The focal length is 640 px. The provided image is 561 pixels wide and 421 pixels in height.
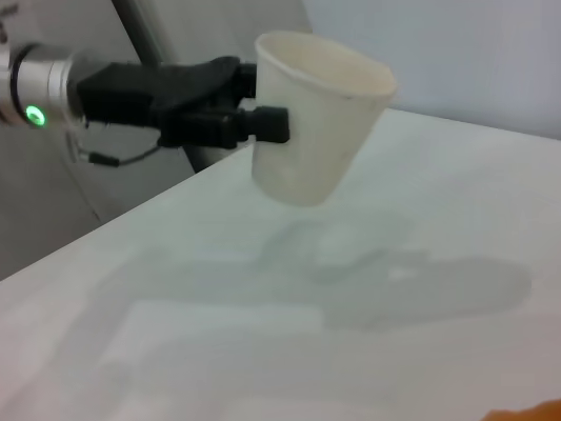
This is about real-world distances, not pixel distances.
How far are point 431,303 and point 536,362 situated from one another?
3.68 inches

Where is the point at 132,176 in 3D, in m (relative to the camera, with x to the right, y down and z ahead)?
(-0.470, -0.108, 2.012)

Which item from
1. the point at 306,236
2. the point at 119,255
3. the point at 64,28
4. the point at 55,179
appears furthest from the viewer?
the point at 55,179

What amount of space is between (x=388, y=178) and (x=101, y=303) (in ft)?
1.04

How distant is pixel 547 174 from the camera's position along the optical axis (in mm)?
563

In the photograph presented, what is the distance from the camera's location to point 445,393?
0.39 metres

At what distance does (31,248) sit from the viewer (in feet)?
6.76

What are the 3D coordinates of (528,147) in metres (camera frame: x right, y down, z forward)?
(0.236, -0.059, 0.614)

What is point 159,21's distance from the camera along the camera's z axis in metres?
1.64

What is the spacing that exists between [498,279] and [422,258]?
6.9 cm

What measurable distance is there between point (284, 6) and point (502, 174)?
2.207 ft

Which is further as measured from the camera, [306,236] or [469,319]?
[306,236]

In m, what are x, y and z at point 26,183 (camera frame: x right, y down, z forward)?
(-0.787, -0.083, 1.979)

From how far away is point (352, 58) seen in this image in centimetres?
42.2

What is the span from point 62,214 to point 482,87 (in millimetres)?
1674

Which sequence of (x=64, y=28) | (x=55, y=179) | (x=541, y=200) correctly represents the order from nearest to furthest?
(x=541, y=200), (x=64, y=28), (x=55, y=179)

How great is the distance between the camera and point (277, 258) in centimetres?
59.7

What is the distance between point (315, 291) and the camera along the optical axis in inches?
20.81

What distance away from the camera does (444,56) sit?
26.99 inches

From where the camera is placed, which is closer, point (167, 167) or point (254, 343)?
point (254, 343)

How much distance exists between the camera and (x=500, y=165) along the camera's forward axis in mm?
604

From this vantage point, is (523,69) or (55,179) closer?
(523,69)

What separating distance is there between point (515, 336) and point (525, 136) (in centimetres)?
28.6
